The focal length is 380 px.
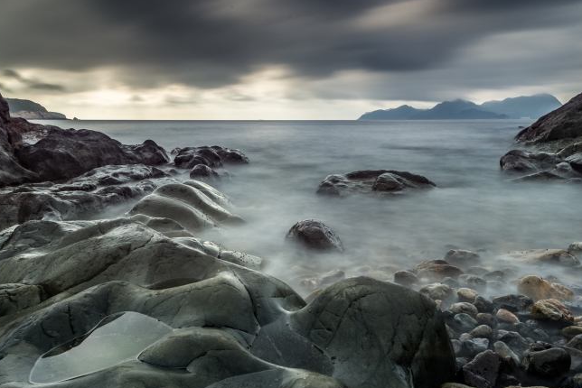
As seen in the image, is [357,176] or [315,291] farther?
[357,176]

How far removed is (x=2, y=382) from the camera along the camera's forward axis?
7.85ft

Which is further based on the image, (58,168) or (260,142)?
(260,142)

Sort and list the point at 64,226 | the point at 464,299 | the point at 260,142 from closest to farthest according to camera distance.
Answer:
1. the point at 464,299
2. the point at 64,226
3. the point at 260,142

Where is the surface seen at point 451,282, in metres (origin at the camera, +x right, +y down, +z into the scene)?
(2.58, 1.43, 5.97)

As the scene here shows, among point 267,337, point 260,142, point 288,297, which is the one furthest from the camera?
point 260,142

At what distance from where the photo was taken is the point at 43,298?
3770mm

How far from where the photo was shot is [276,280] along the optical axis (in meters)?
3.93

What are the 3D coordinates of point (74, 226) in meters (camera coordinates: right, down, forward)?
(-3.58, 0.53, 6.43)

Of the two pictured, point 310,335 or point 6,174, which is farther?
point 6,174

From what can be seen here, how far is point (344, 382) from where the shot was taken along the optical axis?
2677 mm

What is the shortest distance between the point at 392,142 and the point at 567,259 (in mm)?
38656

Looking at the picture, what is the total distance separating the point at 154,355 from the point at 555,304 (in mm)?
4681

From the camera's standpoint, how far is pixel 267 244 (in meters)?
8.03

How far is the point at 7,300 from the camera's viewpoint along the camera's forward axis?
12.1ft

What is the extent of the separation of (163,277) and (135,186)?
8546 millimetres

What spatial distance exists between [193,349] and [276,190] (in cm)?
1294

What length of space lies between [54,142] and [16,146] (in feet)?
3.77

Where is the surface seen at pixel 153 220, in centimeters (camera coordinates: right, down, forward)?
(-240, 47, 673)

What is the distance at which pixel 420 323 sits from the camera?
307 cm

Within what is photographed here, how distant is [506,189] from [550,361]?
41.5ft

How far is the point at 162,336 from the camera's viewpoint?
2.83 metres

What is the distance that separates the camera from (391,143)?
42.4m
